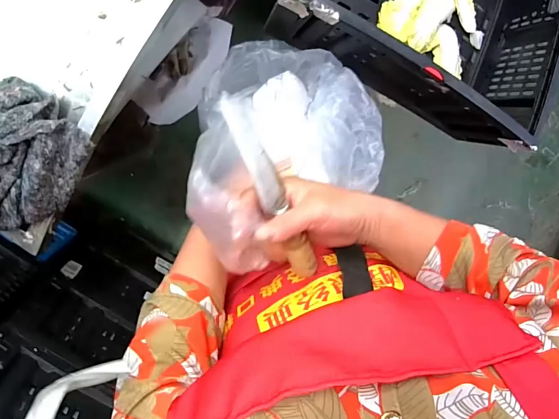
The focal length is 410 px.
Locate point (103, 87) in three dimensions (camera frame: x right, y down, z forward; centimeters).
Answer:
(-17.7, -12.1, 37.3)

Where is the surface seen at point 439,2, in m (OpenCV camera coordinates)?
(0.275, -0.343, 0.591)

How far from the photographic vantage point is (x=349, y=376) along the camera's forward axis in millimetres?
214

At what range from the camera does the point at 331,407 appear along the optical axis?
213 millimetres

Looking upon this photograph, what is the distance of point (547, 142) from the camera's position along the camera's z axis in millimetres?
1250

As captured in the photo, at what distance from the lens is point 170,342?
13.64 inches

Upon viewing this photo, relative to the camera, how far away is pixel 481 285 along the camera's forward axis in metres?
0.324

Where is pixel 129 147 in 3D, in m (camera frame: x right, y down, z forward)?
(-0.302, -0.124, 0.781)

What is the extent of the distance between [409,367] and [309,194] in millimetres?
179

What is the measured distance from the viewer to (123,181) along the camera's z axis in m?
1.065

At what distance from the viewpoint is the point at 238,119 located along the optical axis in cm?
29.2

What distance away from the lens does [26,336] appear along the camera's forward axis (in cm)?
47.6

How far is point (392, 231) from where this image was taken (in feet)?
1.189
